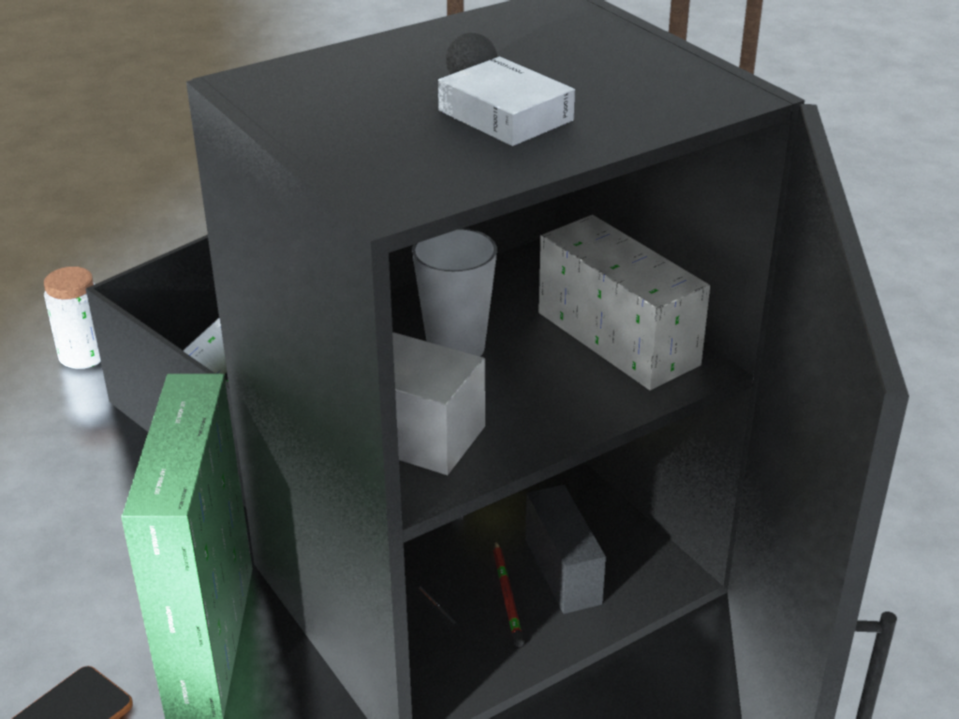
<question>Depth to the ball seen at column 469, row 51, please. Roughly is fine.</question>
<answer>I'd estimate 1.1 m.</answer>
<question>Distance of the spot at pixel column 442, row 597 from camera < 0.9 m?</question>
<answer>no</answer>
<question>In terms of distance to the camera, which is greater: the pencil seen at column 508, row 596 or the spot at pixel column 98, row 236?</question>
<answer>It would be the spot at pixel column 98, row 236.</answer>
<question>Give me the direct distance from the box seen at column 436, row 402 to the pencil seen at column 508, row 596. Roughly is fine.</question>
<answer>approx 0.4 m</answer>
